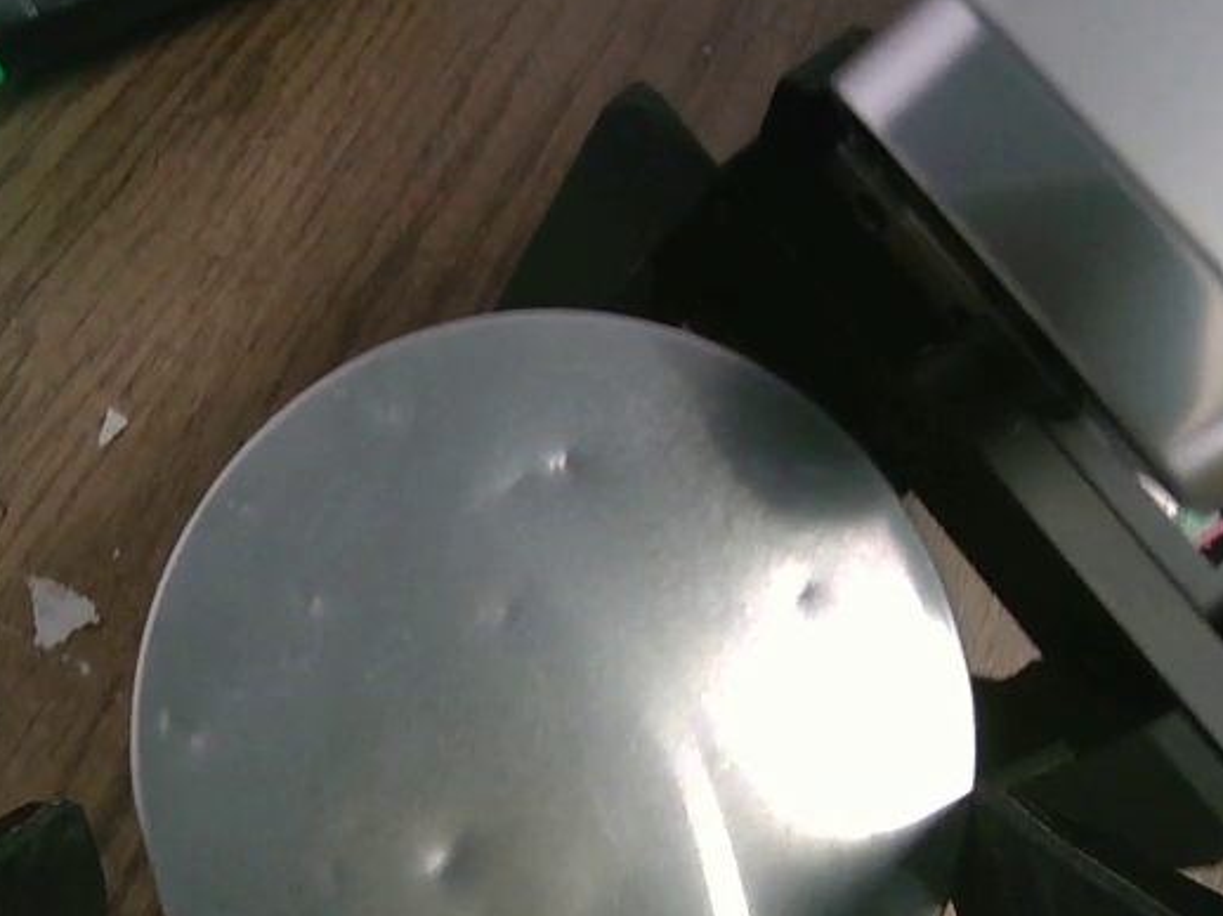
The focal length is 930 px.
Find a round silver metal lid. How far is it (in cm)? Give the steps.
Location: (556, 718)
Edges: (138, 692), (969, 692)
Size in pixels = 969 − 138 = 831 px
Actual size ≈ 8.3 cm
Distance from the camera = focal length × actual size ÷ size in pixels = 930 × 8.3 ÷ 831 = 9.3 cm
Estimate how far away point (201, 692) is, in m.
0.090
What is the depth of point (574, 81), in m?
0.232
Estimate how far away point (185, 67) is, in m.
0.222
